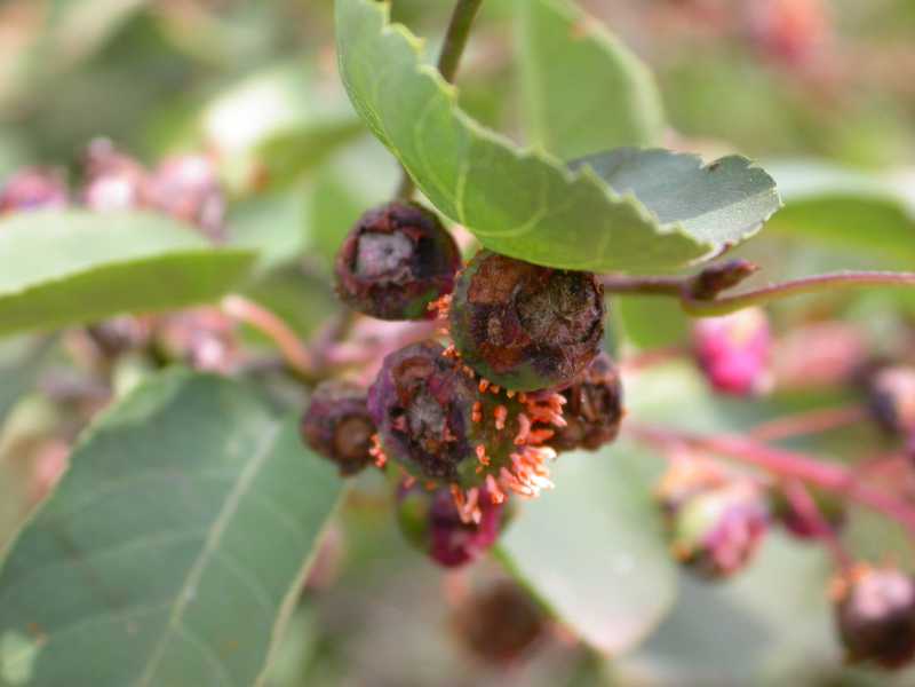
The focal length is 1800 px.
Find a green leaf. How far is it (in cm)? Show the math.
Location: (597, 550)
Edge pixels: (581, 453), (615, 653)
Size in the image = sqrt((615 - 581)**2 + (653 - 453)**2) = 203 px
True size ~ 1.6 cm
Depth = focal length * true size / size in the image = 1800 * 1.6 / 203 = 14.2 cm
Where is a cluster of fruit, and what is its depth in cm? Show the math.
Location: (467, 380)
Edge pixels: (429, 212), (487, 545)
Size in the image = sqrt((487 - 429)**2 + (545 - 212)**2) = 338 px
True size ~ 2.0 cm
Depth = focal length * true size / size in the image = 1800 * 2.0 / 338 = 10.7 cm
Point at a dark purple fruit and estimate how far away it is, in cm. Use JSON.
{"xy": [526, 322], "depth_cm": 10.0}
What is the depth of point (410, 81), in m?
0.096
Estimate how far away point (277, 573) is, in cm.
12.1
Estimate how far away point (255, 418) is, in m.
0.133
